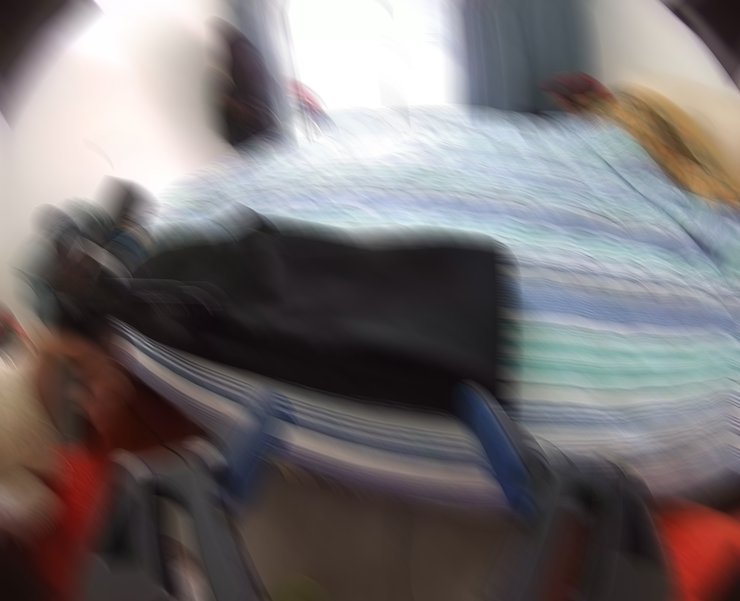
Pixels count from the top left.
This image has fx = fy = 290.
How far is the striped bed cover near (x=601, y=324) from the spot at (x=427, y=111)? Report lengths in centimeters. 276.4 centimeters
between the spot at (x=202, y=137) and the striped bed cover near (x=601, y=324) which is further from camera the spot at (x=202, y=137)
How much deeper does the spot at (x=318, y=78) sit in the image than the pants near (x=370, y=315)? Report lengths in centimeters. 213.9 centimeters
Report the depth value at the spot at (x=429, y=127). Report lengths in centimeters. 108.1 centimeters
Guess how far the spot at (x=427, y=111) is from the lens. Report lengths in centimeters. 215.0 centimeters
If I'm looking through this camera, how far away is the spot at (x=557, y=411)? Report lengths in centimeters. 16.0 centimeters
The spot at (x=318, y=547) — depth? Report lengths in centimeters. 52.4 centimeters
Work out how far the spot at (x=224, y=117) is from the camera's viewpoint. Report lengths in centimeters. 180.6 centimeters
